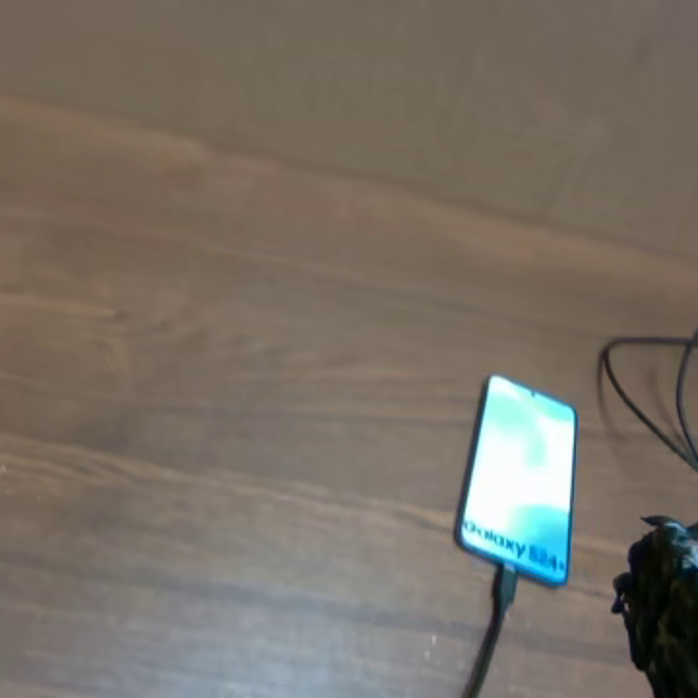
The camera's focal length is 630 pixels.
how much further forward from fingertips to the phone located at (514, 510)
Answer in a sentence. The approach-axis offset between the TCP and the phone located at (514, 510) is 265mm.
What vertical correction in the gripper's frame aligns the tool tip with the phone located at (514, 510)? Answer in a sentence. The TCP, moving up or down in the gripper's frame to center on the phone located at (514, 510), needs to go 214mm down.
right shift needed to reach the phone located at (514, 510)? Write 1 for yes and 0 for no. 1
